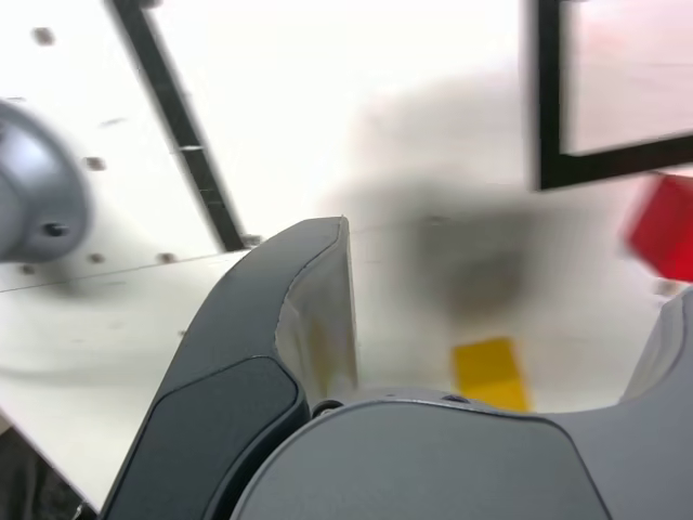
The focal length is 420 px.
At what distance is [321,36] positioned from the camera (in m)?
0.200

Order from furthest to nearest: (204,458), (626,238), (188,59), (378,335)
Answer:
(378,335) > (626,238) > (188,59) > (204,458)

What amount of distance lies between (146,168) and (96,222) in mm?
57

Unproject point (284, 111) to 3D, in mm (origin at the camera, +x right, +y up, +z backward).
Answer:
(-31, 78, -221)

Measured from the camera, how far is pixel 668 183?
0.209m

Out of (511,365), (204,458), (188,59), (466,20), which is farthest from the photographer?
(511,365)

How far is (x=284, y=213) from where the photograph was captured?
0.252 m

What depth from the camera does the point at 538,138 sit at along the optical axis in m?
0.214

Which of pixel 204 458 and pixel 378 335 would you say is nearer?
pixel 204 458

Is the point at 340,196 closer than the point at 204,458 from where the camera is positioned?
No

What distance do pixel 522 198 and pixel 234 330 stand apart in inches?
7.78

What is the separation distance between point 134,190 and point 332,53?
14.3 cm

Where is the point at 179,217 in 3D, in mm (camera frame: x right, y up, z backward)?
(-101, 27, -261)

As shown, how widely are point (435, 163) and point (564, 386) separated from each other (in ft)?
0.636

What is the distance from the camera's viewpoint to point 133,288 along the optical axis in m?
0.295

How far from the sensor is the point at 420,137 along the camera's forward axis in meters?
0.220

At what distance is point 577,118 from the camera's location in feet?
0.681

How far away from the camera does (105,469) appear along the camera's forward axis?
1.393ft

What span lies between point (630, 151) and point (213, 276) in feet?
0.825

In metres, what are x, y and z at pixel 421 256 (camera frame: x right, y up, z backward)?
(0.048, 0.003, -0.257)

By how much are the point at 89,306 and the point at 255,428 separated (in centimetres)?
29.9

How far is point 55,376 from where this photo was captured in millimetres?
354
